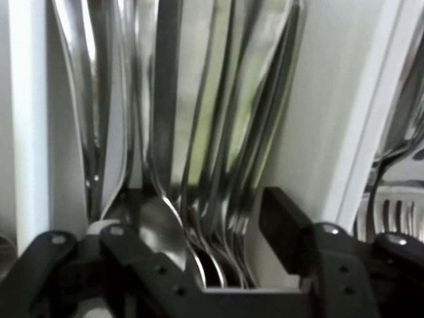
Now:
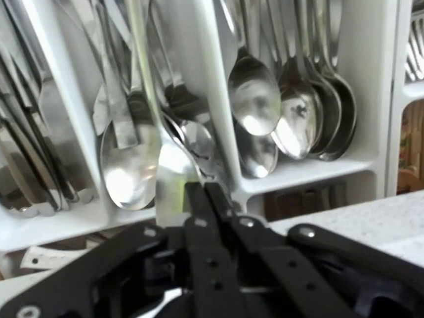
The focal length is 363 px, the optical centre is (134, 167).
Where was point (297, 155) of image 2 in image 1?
out of view
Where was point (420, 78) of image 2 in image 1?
hidden
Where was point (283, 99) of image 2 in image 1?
hidden
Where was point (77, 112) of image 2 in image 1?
out of view
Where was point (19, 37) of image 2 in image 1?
out of view
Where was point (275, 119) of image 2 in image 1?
hidden
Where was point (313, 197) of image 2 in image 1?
out of view
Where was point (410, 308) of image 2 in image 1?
on the gripper
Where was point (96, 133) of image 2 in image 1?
out of view
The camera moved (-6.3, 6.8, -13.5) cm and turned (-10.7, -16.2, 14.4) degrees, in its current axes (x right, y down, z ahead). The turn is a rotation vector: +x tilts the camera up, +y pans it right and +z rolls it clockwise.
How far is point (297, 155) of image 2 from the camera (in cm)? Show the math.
Match in image 1: out of view, so can't triangulate
Depth by eye: about 31.0 cm
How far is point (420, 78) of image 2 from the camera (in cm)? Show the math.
Match in image 1: hidden, so can't triangulate
Depth by eye: about 28.7 cm
